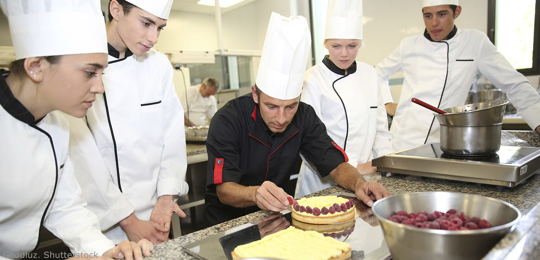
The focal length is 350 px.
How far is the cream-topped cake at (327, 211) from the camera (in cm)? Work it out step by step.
Endpoints: (291, 212), (355, 208)
Physical size ≈ 20.8 cm
Size in pixels = √((355 − 291)² + (212 − 208)²) = 64 px
Distance from the camera = focal length × physical size ÷ size in pixels = 350 × 20.8 ÷ 64 = 113.8 cm
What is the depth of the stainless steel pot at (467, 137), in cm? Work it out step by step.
Endpoints: (439, 140), (500, 139)
Physical size ≈ 24.1 cm
Size in pixels = √((500 − 439)² + (140 − 139)²) = 61 px
Distance from the camera = focal length × physical size ÷ size in pixels = 350 × 24.1 ÷ 61 = 138.3 cm
